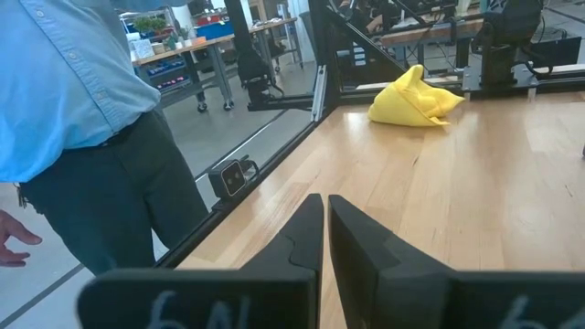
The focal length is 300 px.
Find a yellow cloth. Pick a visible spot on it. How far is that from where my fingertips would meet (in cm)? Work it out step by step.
Where the fingertips would meet: pixel (322, 216), depth ≈ 10.9 cm
Yellow cloth: pixel (411, 104), depth ≈ 54.7 cm
Ahead = object depth - fingertip depth = 54.7 - 10.9 = 43.8 cm
Right of the fingertips ≈ 20.9 cm
Down from the fingertips ≈ -13.2 cm
Distance = sqrt(ahead^2 + right^2 + down^2) = sqrt(43.8^2 + 20.9^2 + (-13.2)^2) = 50.3 cm
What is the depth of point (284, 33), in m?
4.00
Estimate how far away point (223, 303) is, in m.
0.03
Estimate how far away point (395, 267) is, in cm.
6.1
